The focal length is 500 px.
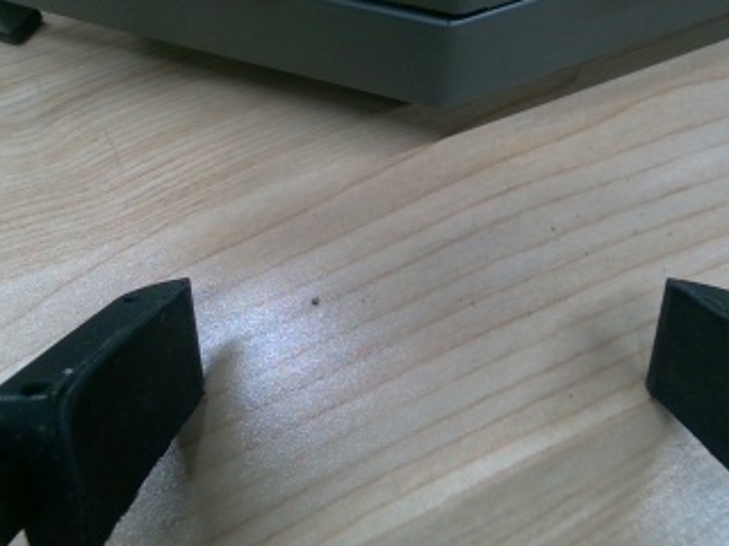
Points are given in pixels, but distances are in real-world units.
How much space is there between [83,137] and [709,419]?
19.6 centimetres

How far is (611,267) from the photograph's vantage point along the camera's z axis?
5.90 inches

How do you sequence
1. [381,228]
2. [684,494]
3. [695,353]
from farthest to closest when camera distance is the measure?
[381,228], [684,494], [695,353]

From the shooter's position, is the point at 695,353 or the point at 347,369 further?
the point at 347,369

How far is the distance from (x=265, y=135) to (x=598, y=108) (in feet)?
0.398

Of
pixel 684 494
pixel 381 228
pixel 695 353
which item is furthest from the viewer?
pixel 381 228

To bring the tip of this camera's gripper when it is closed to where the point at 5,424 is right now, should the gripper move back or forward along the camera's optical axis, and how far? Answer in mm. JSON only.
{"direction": "back", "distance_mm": 50}

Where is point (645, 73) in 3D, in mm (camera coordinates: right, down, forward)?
(108, -77, 186)

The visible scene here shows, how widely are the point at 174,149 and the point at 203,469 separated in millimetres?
106

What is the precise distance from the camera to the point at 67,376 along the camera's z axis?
0.065 m

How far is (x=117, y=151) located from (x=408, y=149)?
0.100m

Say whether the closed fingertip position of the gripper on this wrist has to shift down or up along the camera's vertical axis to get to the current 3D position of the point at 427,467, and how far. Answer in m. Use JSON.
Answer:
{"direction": "down", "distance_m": 0.041}

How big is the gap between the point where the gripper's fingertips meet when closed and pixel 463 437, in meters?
0.040

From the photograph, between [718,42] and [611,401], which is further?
[718,42]

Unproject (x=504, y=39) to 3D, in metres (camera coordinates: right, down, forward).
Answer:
(0.040, -0.067, 0.141)

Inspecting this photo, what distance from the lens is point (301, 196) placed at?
161 millimetres

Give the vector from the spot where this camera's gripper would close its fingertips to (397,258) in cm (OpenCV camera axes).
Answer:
(-0.2, -1.2, 3.7)

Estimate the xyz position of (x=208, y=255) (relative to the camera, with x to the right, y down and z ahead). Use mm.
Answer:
(-47, -5, 151)

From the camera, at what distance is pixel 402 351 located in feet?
0.450

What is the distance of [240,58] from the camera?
0.163m

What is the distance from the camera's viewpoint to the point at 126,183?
0.538ft

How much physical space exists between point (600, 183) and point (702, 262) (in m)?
0.040

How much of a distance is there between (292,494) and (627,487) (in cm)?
8.3

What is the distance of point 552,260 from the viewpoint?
151mm

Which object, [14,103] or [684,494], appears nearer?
[684,494]

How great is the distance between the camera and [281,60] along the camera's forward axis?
0.159m

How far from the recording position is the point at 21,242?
15.4cm
